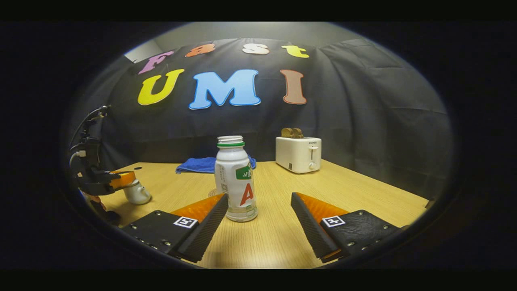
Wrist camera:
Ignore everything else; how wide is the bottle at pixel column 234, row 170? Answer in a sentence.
Edge to edge, the bottle at pixel column 234, row 170 spans 5.1 centimetres.
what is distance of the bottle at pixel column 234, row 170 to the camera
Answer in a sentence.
Along the camera's viewing axis, the bottle at pixel column 234, row 170 is 16.4 centimetres out.
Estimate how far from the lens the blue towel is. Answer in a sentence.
In this image, the depth of the blue towel is roughly 50.6 centimetres.
